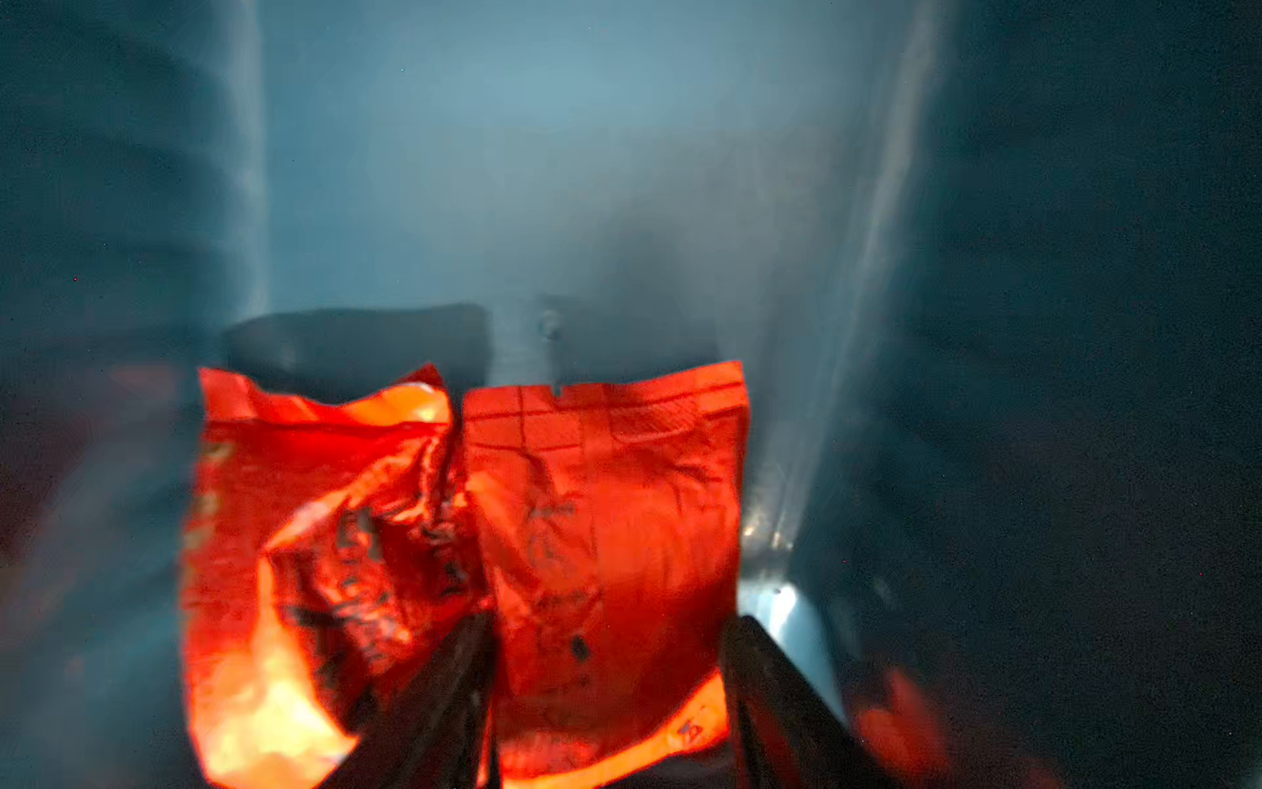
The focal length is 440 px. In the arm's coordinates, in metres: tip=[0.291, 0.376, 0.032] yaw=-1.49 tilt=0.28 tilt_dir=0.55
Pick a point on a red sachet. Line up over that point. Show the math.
Red sachet: at (602, 469)
Spot straight below the gripper: (616, 640)
Offset right in the image ≈ -0.003 m
Offset up in the image ≈ 0.037 m
Image right, in the arm's axes = (cos(yaw), sin(yaw)) = (cos(-1.49), sin(-1.49)) = (0.081, -0.997)
Image up, in the arm's axes = (-sin(yaw), cos(yaw)) = (0.997, 0.081)
Move = offset right × image right + offset up × image up = -0.003 × (0.081, -0.997) + 0.037 × (0.997, 0.081) = (0.037, 0.006) m
Target = tip + move = (0.291, 0.376) + (0.037, 0.006) = (0.328, 0.382) m
Length of the move = √(0.037² + 0.006²) = 0.037 m
Lined up before the move (within 0.02 m)? 0.037 ≥ 0.02, so no
